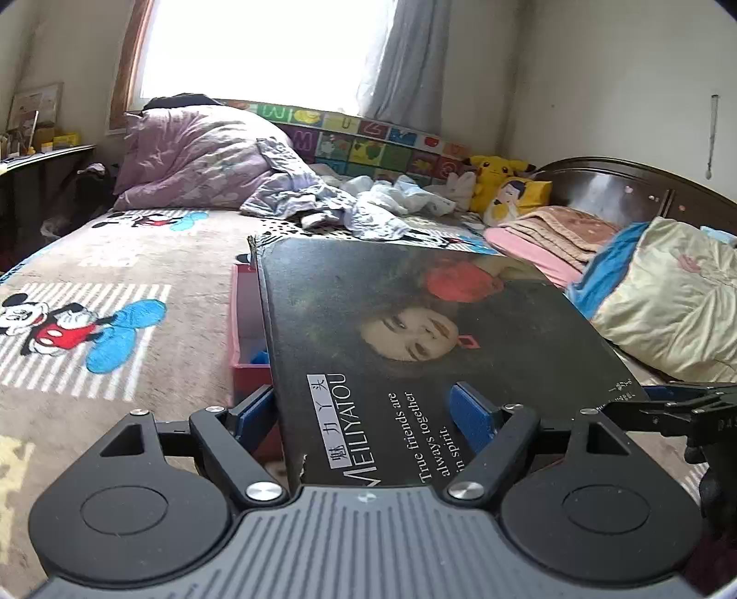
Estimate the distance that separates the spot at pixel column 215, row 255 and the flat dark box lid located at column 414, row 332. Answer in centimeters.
61.3 cm
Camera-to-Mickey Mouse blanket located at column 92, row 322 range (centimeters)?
37.6 cm
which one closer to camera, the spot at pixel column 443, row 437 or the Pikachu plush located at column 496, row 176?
The spot at pixel column 443, row 437
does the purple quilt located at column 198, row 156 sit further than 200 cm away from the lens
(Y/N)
N
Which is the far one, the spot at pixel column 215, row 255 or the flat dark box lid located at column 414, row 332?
The spot at pixel column 215, row 255
